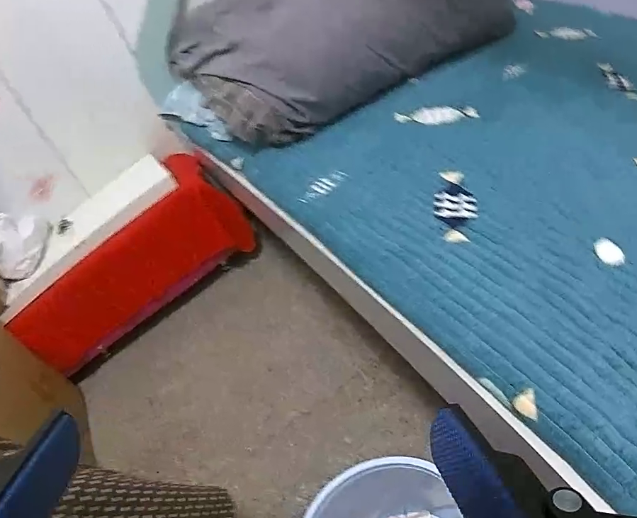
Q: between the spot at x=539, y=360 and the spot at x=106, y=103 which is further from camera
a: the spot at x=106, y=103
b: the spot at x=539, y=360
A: a: the spot at x=106, y=103
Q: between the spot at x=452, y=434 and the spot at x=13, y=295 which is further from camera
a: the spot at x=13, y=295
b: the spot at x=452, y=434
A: a: the spot at x=13, y=295
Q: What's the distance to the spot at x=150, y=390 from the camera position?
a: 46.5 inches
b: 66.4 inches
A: a: 46.5 inches
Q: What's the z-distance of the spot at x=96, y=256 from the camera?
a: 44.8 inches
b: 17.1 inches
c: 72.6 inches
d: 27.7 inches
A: a: 44.8 inches
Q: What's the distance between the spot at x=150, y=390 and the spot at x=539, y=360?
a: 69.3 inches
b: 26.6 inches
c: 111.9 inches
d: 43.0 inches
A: d: 43.0 inches
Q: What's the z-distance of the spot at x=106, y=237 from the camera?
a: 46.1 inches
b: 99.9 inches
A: a: 46.1 inches
